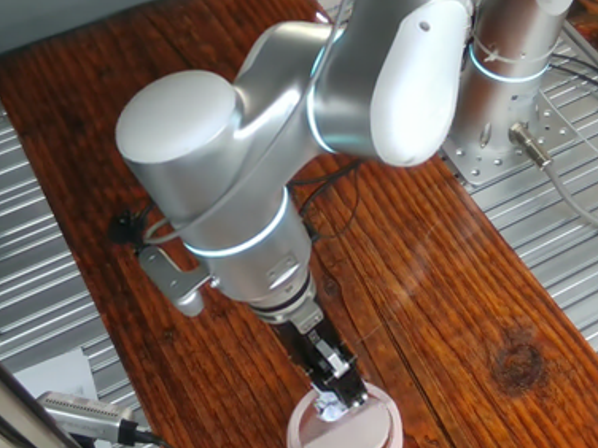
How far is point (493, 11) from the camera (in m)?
1.034
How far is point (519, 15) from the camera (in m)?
1.006
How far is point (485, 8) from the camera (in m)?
1.051
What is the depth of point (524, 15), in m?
1.003
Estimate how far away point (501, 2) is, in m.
1.013
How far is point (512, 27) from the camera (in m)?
1.026
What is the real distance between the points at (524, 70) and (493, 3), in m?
0.117
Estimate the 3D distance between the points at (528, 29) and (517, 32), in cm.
1.6
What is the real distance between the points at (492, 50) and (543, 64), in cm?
8.7
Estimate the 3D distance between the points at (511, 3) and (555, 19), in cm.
7.0
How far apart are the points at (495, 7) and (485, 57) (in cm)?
8.9
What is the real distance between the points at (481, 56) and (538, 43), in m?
0.091
